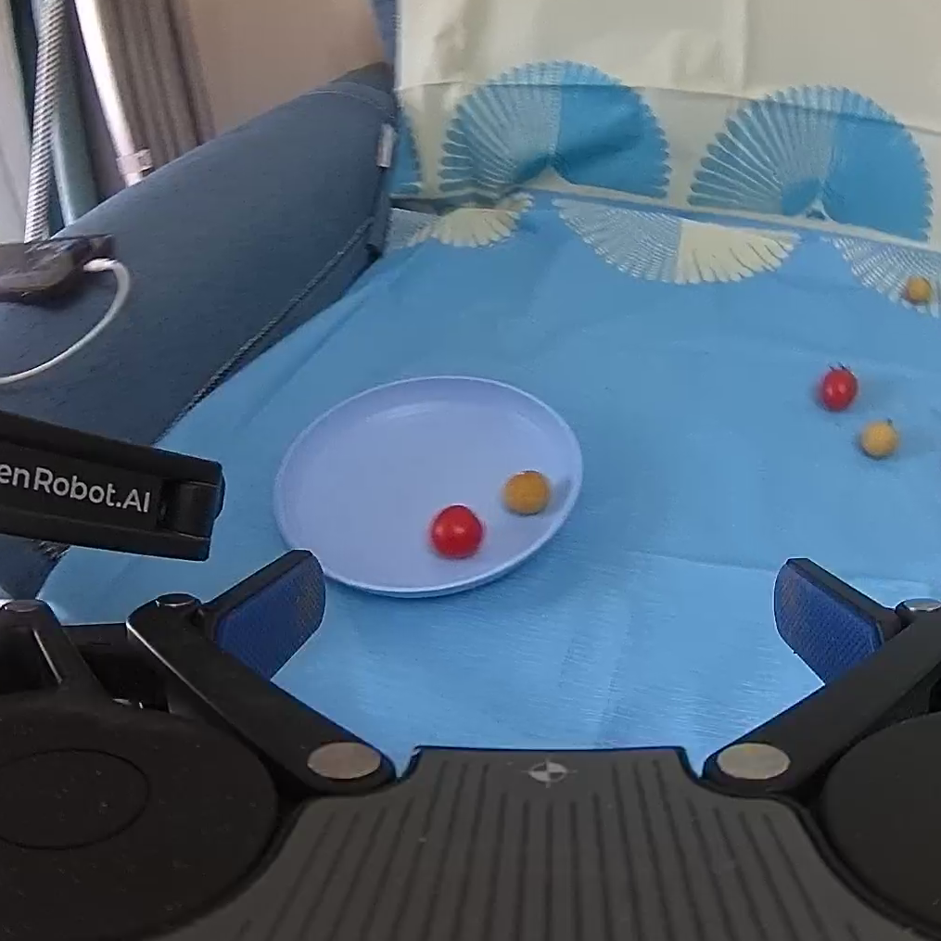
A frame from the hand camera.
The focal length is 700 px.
Which half of the frame is the worse place to drop a tool that must not touch the phone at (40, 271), right or left?
left
If this photo were printed on clear film and viewed from the front, would the phone be on the left or right of the red tomato at (457, 530)?
left
Suppose the robot wants the blue cloth at (638, 631) to leave its view as fast as possible. Should it rotate the camera left or right?
left
